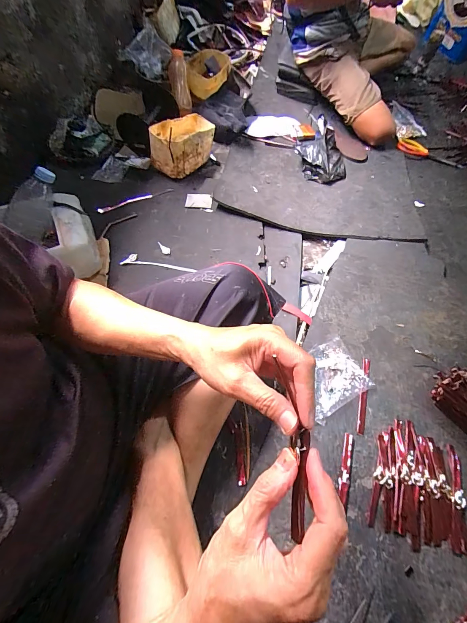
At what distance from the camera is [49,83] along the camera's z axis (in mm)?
804

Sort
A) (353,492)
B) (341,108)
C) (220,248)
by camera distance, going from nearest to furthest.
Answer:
1. (353,492)
2. (220,248)
3. (341,108)

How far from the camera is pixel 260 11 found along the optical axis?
1255 millimetres

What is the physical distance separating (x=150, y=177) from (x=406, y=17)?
159.5cm

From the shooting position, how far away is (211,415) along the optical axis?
47.5 cm

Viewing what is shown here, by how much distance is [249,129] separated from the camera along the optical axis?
3.111 feet

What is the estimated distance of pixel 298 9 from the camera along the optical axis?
2.759 ft

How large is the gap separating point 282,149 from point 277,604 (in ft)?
3.55

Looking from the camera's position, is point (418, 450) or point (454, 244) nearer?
point (418, 450)

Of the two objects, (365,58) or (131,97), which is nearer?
(131,97)

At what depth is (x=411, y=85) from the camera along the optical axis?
112.5cm

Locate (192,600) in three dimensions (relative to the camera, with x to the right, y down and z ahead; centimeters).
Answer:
(-2.6, 19.4, 22.6)

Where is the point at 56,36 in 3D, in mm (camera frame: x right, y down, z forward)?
(-500, -787, 824)

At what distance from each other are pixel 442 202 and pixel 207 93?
874 mm

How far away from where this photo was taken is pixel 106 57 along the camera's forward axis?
93.5 cm

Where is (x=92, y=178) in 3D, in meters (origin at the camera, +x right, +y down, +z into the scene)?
(-0.386, -0.371, 0.827)

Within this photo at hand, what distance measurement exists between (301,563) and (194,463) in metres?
0.30

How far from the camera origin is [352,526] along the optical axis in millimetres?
488

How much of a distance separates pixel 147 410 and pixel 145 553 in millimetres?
159

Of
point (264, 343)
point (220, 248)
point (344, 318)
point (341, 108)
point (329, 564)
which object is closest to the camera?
point (329, 564)

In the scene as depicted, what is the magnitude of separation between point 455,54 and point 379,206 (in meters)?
1.03

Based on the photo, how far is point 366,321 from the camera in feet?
2.12

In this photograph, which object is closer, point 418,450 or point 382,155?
point 418,450
